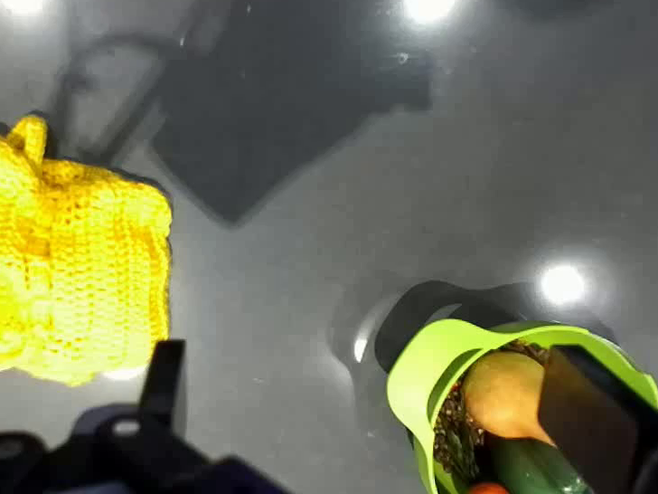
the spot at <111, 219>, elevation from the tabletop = 1.1 inches
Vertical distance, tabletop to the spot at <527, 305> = 0.0 inches
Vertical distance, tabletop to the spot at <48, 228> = 0.9 inches
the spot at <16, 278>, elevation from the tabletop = 2.0 inches
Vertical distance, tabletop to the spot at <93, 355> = 1.4 inches
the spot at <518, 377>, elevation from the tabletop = 2.6 inches
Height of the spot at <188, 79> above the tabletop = 0.0 inches
